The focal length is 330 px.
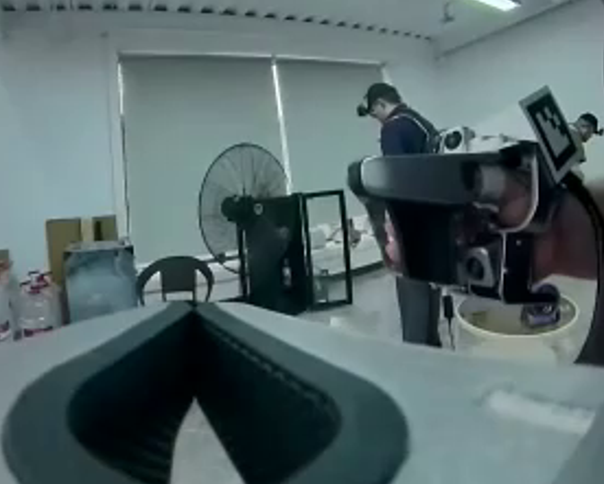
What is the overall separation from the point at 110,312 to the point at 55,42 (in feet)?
7.521

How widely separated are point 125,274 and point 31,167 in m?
1.217

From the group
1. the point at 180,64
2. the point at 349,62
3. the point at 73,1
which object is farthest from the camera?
the point at 349,62

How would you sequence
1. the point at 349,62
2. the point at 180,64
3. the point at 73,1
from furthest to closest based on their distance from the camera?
the point at 349,62 > the point at 180,64 > the point at 73,1

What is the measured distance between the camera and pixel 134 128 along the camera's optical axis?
8.029ft

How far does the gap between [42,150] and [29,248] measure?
0.838m

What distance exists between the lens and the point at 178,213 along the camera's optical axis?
2.810 meters

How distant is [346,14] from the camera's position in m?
2.980

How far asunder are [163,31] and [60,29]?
0.951m

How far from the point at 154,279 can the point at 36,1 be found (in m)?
2.483

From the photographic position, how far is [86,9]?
1919 mm

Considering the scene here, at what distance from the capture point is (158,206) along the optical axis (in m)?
2.694

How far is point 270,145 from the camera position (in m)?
3.208

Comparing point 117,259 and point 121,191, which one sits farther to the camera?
point 121,191

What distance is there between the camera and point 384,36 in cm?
372.9

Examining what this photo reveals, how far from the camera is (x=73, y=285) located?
1.924 m

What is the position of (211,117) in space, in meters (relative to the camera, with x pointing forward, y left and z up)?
(2.824, 0.804, 1.141)

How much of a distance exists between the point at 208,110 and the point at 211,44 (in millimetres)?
646

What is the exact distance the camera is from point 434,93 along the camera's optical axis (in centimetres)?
438.8

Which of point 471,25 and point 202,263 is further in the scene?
point 471,25

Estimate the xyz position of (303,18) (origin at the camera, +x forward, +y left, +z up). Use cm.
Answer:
(293.6, -14.5, 223.1)

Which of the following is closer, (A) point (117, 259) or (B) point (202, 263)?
(A) point (117, 259)

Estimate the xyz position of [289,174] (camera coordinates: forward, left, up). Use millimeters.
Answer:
(3329, 104, 669)
